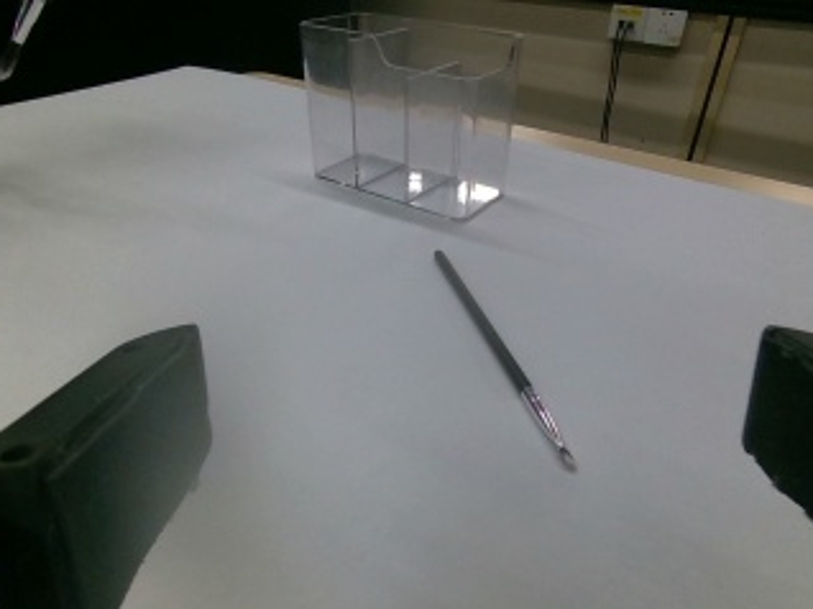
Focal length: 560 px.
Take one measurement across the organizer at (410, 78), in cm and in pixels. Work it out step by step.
Actual size ≈ 13.3 cm
Edge pixels: (308, 101), (510, 129)
Size in the image = √((510 − 308)² + (129 − 101)²) = 204 px
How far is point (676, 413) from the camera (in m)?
0.21
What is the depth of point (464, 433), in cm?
20.2
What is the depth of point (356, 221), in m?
0.34
